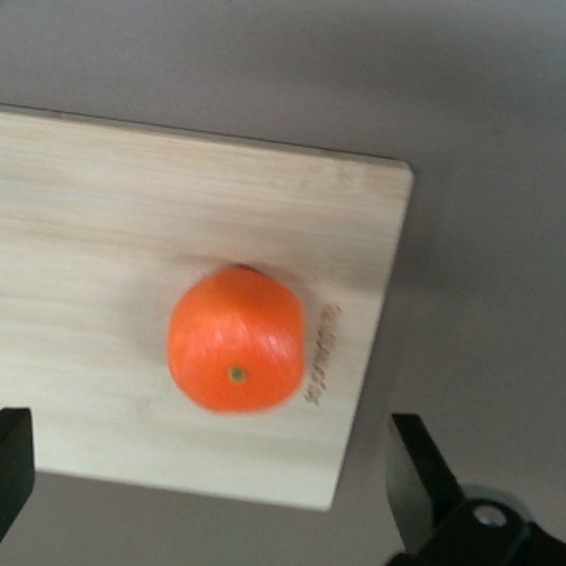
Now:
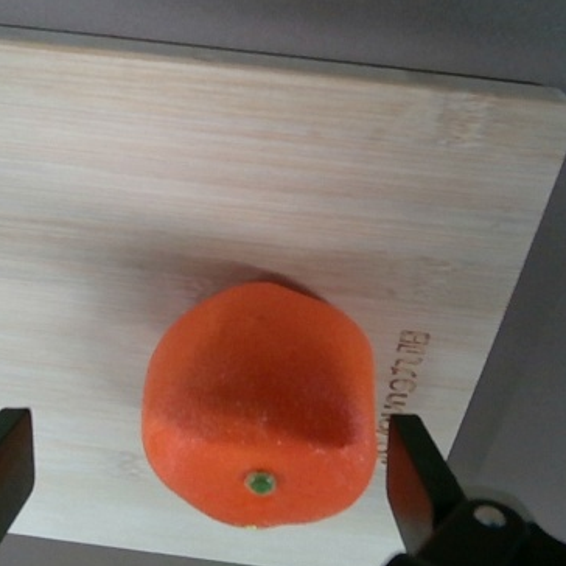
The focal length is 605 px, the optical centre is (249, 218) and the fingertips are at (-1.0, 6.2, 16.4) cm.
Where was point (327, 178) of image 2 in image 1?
[277, 207]
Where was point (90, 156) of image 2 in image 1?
[143, 191]
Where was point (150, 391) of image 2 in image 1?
[173, 324]
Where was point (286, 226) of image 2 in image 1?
[254, 236]
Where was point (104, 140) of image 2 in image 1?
[152, 182]
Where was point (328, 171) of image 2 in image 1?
[278, 203]
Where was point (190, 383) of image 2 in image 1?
[198, 316]
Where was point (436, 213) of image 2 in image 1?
[339, 230]
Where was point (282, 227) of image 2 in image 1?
[251, 236]
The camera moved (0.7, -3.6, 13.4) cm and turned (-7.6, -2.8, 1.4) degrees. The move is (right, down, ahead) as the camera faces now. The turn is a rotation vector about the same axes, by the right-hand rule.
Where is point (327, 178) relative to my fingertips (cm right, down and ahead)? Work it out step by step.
Match in image 1: (277, 207)
Lens distortion: small
Without the rotation = (277, 207) rotated by (7.6, 2.8, -1.4) degrees = (306, 125)
Disparity in y = 125 - 178 = -53 px
Pixels from centre = 125 - 218 = -93 px
Depth = (focal length · move down - pixels from centre · move ahead) / disparity = (605 · (-3.6) - (-93) · 13.4) / (-53) = (-2178 - (-1246.2)) / (-53) = -931.8 / (-53) = 17.6 cm
Right of the camera = (x - centre x) · depth / focal length = (327 - 249) · 17.6 / 605 = 2.3 cm
Down from the camera = (y - centre y) · depth / focal length = (178 - 218) · 17.6 / 605 = -1.2 cm
Offset = (right, down, depth) - fingertips = (2.3, -1.2, 17.6) - (-1.0, 6.2, 16.4) = (3.3, -7.4, 1.2) cm
Would closing now pinch that exact spot? no
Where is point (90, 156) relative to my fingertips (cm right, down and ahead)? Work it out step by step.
Match in image 1: (143, 191)
Lens distortion: small
Without the rotation = (143, 191) rotated by (7.6, 2.8, -1.4) degrees = (170, 112)
Disparity in x = 170 - 90 = 80 px
Pixels from centre = 170 - 249 = -79 px
Depth = (focal length · move right - pixels from centre · move ahead) / disparity = (605 · 0.7 - (-79) · 13.4) / 80 = (423.5 - (-1058.6)) / 80 = 1482.1 / 80 = 18.5 cm
Right of the camera = (x - centre x) · depth / focal length = (90 - 249) · 18.5 / 605 = -4.9 cm
Down from the camera = (y - centre y) · depth / focal length = (156 - 218) · 18.5 / 605 = -1.9 cm
Offset = (right, down, depth) - fingertips = (-4.9, -1.9, 18.5) - (-1.0, 6.2, 16.4) = (-3.9, -8.1, 2.1) cm
Would closing now pinch that exact spot? no
